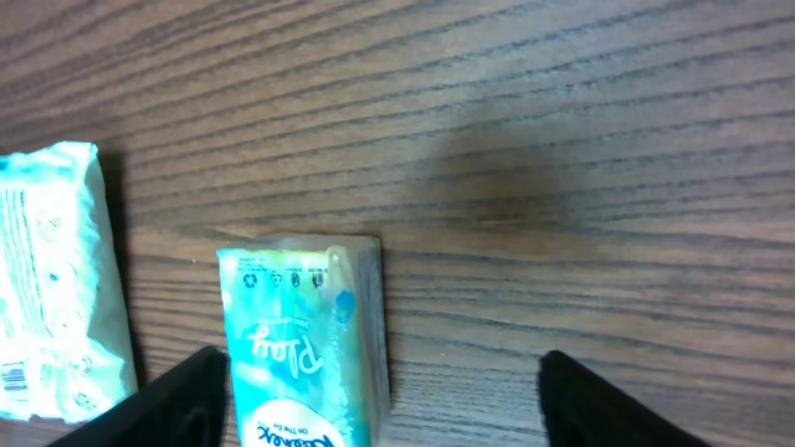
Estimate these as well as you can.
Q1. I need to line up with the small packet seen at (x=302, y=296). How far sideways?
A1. 2.8 centimeters to the left.

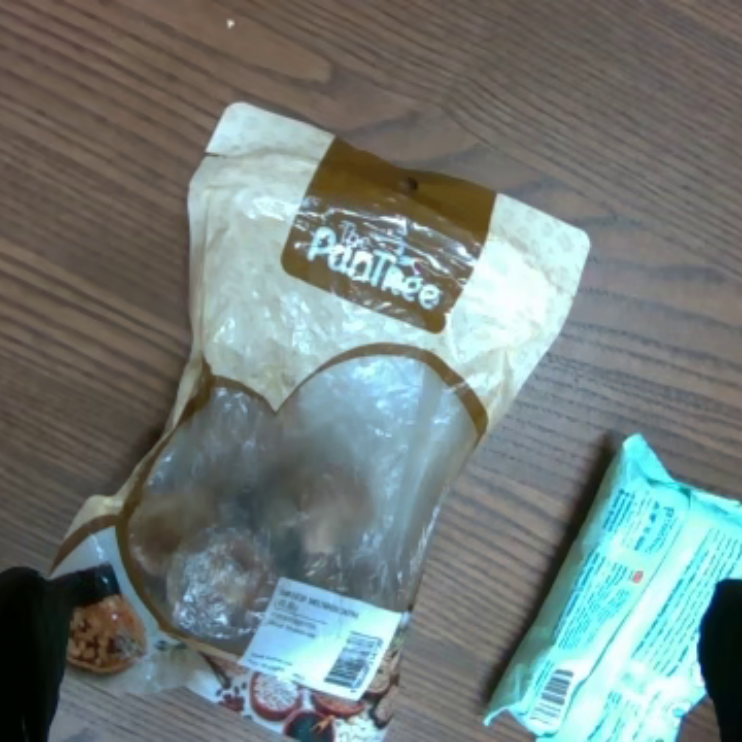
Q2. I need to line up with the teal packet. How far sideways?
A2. 8.9 centimeters to the right.

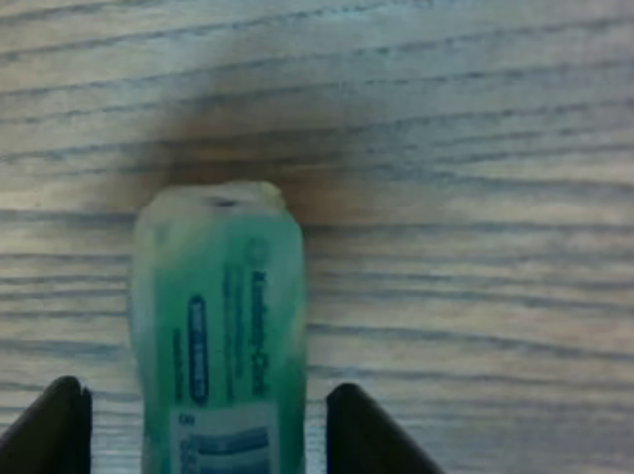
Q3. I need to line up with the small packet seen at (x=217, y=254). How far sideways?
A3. 0.1 centimeters to the left.

